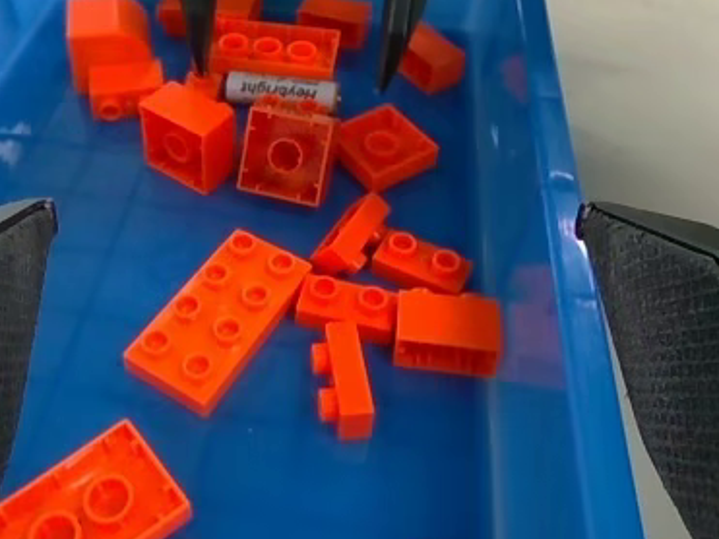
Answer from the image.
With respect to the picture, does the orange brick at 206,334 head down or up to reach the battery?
Up.
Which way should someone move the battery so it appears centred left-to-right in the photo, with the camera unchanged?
Right.
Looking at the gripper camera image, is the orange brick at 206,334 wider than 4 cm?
No.
